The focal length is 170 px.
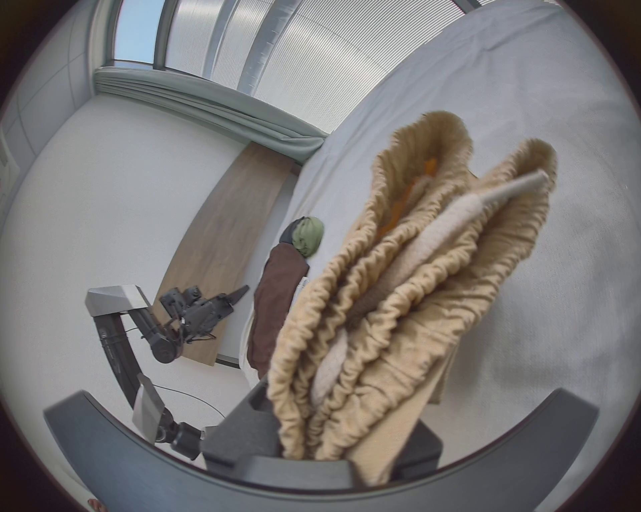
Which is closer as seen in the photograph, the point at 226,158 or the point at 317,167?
the point at 317,167

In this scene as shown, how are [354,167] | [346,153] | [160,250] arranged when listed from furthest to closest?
[160,250] → [346,153] → [354,167]

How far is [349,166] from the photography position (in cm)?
48.0

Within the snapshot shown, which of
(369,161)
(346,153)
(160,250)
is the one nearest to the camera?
(369,161)

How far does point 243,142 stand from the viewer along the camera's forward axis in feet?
3.748

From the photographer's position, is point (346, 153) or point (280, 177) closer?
point (346, 153)

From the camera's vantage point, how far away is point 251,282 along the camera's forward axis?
3.054 ft

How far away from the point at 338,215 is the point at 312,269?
14.9 cm

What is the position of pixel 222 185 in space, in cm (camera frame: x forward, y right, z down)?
(97.5, -62.2, -46.0)

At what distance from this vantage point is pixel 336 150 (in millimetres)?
684

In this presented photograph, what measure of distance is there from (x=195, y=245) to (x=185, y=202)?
296 millimetres

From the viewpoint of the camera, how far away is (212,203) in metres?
0.918

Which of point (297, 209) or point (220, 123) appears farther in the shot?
point (220, 123)

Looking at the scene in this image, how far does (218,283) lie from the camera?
0.822 metres

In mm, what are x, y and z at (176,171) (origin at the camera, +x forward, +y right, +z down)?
(856, -930, -556)

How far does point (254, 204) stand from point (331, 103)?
84.2 centimetres

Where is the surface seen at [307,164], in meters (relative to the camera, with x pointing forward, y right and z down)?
(1.111, -0.080, -0.638)

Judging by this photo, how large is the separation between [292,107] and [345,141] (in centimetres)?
69.6

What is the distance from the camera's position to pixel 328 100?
2.903 ft

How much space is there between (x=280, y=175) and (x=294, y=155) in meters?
0.190

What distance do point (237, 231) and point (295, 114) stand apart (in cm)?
90.2

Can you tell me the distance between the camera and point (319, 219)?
51.9 centimetres

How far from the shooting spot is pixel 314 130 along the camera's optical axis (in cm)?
105.7
